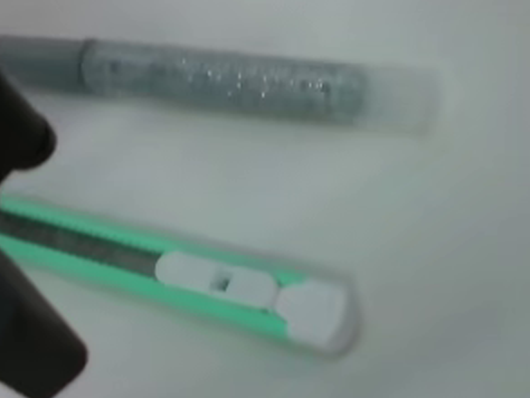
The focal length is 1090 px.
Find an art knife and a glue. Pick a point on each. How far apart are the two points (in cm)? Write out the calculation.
Art knife: pixel (190, 277), depth ≈ 25.6 cm
Glue: pixel (217, 80), depth ≈ 28.9 cm
Gap across the image ≈ 5.1 cm
Depth gap = 28.9 − 25.6 = 3.3 cm
Straight-line distance = √(gap across the image² + depth gap²) = √(5.1² + 3.3²) = 6.1 cm
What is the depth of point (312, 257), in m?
0.264
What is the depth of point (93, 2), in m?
0.320
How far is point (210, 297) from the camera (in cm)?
25.4
